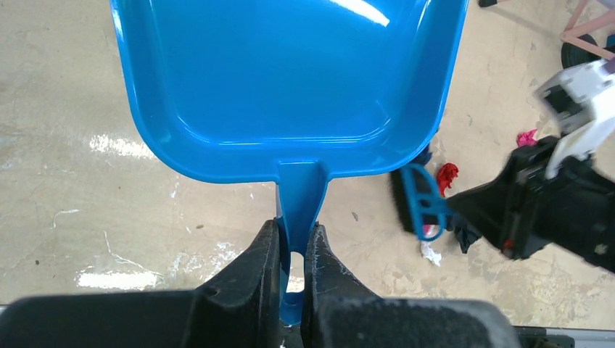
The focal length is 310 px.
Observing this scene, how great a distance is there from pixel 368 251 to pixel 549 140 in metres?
0.259

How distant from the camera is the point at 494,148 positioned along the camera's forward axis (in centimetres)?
54.2

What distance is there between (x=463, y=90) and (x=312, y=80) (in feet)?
1.572

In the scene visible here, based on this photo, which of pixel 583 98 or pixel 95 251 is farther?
pixel 95 251

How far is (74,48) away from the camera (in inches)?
12.65

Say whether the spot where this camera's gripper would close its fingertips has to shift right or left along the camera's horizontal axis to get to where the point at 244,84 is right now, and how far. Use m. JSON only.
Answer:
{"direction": "left", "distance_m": 0.019}

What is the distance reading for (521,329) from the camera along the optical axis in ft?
1.798

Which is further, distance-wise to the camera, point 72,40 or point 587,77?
point 72,40

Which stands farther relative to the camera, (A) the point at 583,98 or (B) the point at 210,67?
(A) the point at 583,98

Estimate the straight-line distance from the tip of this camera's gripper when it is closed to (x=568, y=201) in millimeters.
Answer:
213

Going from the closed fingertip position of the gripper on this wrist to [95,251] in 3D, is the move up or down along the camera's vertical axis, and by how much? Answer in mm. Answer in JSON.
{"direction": "down", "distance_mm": 53}

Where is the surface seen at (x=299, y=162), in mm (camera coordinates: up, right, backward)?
(6, -5, -124)

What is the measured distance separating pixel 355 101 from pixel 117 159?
0.984 feet

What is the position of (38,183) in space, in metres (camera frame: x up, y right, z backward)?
(-0.006, -0.272, -0.306)

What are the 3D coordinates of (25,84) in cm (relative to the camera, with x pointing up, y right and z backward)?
(9.1, -28.5, -30.5)

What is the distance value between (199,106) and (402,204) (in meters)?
0.390

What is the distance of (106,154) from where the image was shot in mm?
328

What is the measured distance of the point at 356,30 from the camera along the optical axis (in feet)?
0.408

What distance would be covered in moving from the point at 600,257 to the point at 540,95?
0.119 m

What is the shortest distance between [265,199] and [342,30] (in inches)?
11.36

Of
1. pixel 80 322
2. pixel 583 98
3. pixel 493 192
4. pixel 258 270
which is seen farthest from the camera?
pixel 493 192

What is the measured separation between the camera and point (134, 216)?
0.335 meters

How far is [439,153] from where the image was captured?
1.627 feet

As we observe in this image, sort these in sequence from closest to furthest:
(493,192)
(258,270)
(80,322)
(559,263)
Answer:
(80,322)
(258,270)
(493,192)
(559,263)

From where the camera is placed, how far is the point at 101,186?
32.5 cm

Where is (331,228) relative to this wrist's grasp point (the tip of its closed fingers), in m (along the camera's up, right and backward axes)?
(-0.045, 0.034, -0.273)

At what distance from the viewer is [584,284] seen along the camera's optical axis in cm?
62.4
